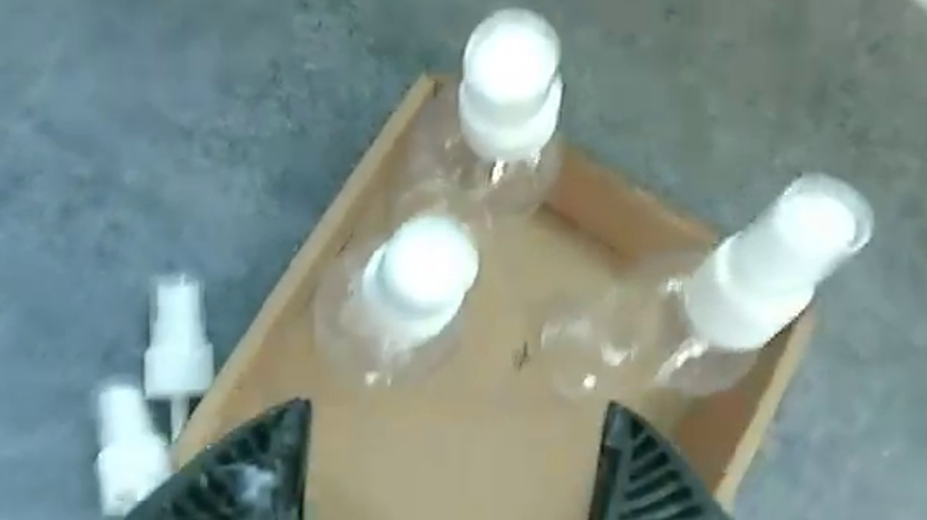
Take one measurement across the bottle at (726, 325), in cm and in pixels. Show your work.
Real size ≈ 3.2 cm
Edges: (688, 254), (748, 366)
Size in the image = sqrt((748 - 688)^2 + (366 - 254)^2) = 127 px
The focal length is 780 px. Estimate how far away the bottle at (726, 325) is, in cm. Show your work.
Depth = focal length * real size / size in the image = 780 * 3.2 / 127 = 19.7 cm
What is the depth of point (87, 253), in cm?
27.9
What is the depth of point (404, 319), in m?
0.160
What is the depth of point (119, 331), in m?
0.275
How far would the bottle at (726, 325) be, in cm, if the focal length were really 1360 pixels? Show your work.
Depth = focal length * real size / size in the image = 1360 * 3.2 / 127 = 34.3 cm
